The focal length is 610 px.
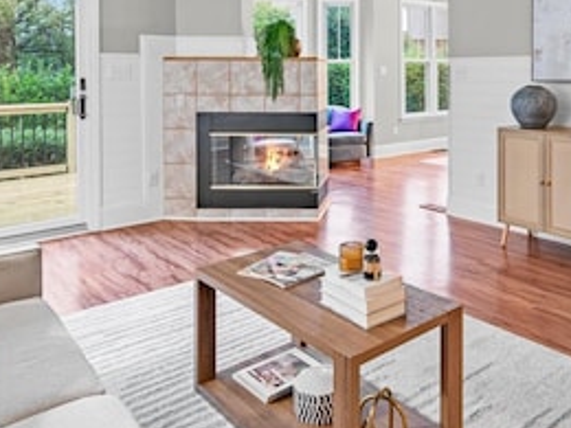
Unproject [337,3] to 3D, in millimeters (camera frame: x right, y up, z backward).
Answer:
(730, 2984, -8249)

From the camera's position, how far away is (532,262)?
3.88 meters

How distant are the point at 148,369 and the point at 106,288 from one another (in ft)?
3.81

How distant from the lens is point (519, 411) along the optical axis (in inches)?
89.9

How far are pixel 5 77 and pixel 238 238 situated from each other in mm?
2049

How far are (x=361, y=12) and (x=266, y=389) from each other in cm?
682

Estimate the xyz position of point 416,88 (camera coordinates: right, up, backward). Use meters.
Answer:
(1.98, 1.89, -8.83)

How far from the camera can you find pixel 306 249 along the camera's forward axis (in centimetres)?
270

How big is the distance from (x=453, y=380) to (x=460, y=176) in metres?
3.23

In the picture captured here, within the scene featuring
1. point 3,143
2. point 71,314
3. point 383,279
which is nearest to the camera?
point 383,279

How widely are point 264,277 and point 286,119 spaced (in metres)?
3.15

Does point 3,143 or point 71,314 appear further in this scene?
point 3,143

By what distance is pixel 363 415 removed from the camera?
2.12 metres

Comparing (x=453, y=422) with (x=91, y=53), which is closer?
(x=453, y=422)

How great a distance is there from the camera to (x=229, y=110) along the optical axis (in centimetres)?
535

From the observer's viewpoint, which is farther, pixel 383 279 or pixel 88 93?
pixel 88 93

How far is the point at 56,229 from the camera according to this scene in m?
5.16

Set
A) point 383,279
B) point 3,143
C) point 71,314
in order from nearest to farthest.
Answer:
point 383,279 < point 71,314 < point 3,143

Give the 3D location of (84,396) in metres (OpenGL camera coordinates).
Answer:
(-0.49, -0.45, -1.84)

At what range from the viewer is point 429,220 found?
5.08 m

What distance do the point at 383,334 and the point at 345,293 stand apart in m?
0.19

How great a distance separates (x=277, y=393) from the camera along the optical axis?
7.68ft

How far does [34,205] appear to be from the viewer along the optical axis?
5125 mm
